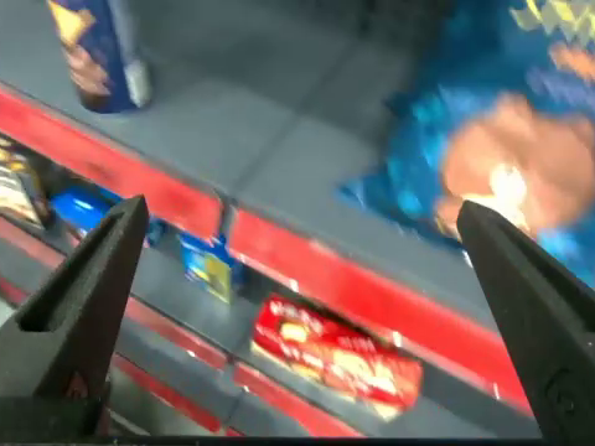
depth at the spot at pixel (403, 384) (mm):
548
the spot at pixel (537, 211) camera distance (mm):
261
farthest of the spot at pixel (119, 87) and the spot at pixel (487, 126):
spot at pixel (119, 87)
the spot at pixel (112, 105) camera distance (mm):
338
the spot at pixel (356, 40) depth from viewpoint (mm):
474
